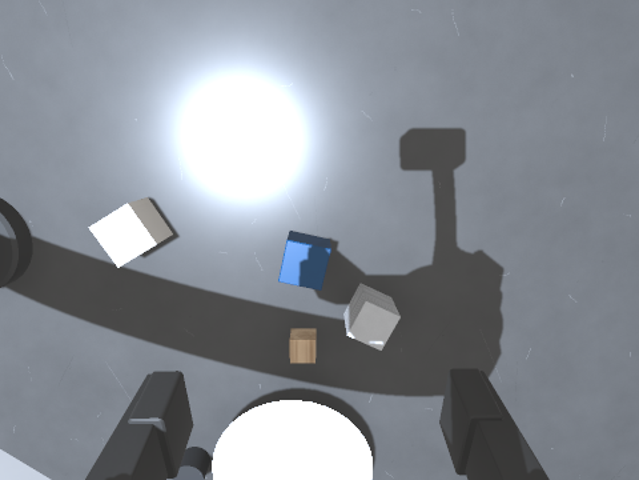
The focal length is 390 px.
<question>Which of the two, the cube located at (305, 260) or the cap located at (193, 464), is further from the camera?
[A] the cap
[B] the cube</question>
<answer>[A] the cap</answer>
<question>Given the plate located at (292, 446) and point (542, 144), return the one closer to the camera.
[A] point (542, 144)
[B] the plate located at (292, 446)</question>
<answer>[A] point (542, 144)</answer>
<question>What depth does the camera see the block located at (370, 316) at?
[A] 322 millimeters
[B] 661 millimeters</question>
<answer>[A] 322 millimeters</answer>
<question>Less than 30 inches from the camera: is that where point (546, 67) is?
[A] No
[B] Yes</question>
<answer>[B] Yes</answer>
